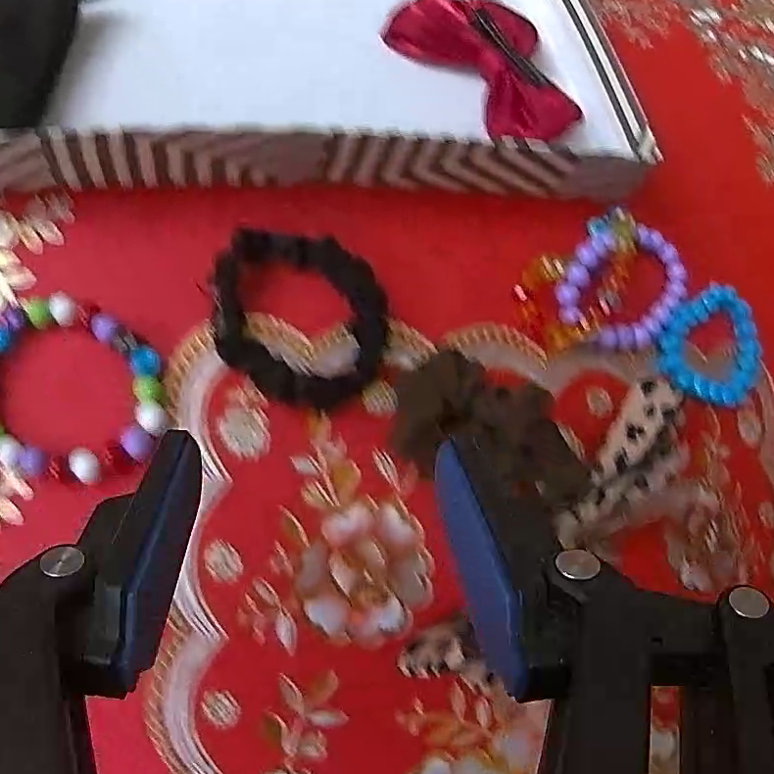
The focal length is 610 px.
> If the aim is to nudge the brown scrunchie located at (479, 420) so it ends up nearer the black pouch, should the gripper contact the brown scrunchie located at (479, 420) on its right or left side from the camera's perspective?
Right
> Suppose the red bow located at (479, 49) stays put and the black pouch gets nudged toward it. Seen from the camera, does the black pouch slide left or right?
Right
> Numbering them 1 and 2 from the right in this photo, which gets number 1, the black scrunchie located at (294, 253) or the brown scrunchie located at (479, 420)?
The brown scrunchie
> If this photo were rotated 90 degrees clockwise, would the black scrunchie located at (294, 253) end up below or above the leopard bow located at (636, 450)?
Above
